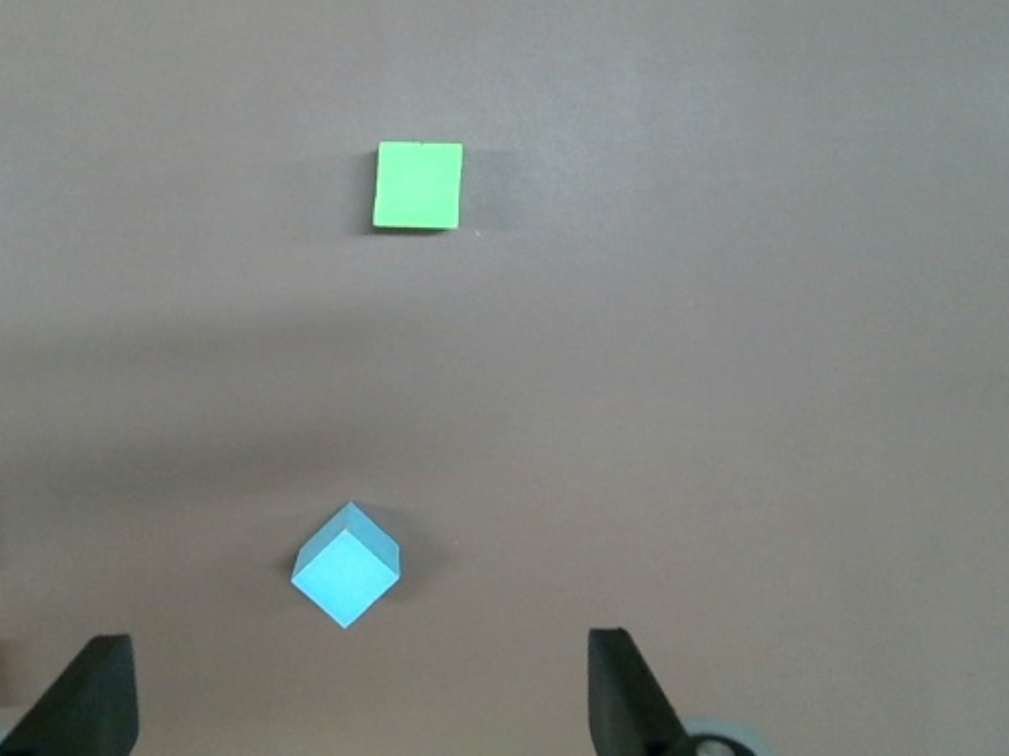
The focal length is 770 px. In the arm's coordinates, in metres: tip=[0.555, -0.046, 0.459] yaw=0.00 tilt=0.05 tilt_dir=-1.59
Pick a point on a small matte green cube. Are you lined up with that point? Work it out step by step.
Small matte green cube: pixel (417, 176)
Where the gripper would land: (396, 338)
Offset right in the picture ≈ 0.017 m
Offset up in the picture ≈ 0.123 m
Picture right, in the arm's axes = (cos(yaw), sin(yaw)) = (cos(0.00), sin(0.00)) = (1.000, 0.000)
Picture up, in the arm's axes = (-sin(yaw), cos(yaw)) = (0.000, 1.000)
Move = offset right × picture right + offset up × picture up = 0.017 × (1.000, 0.000) + 0.123 × (0.000, 1.000) = (0.017, 0.123) m
Target = tip + move = (0.555, -0.046) + (0.017, 0.123) = (0.572, 0.077) m
Length of the move = √(0.017² + 0.123²) = 0.124 m
Lined up (within 0.02 m)? 0.124 ≥ 0.02, so no
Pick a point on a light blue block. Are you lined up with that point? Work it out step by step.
Light blue block: pixel (351, 561)
Where the gripper would land: (396, 338)
Offset right in the picture ≈ -0.036 m
Offset up in the picture ≈ -0.163 m
Picture right, in the arm's axes = (cos(yaw), sin(yaw)) = (cos(0.00), sin(0.00)) = (1.000, 0.000)
Picture up, in the arm's axes = (-sin(yaw), cos(yaw)) = (0.000, 1.000)
Move = offset right × picture right + offset up × picture up = -0.036 × (1.000, 0.000) + (-0.163) × (0.000, 1.000) = (-0.036, -0.163) m
Target = tip + move = (0.555, -0.046) + (-0.036, -0.163) = (0.519, -0.209) m
Length of the move = √((-0.036)² + (-0.163)²) = 0.167 m
Lined up (within 0.02 m)? 0.167 ≥ 0.02, so no
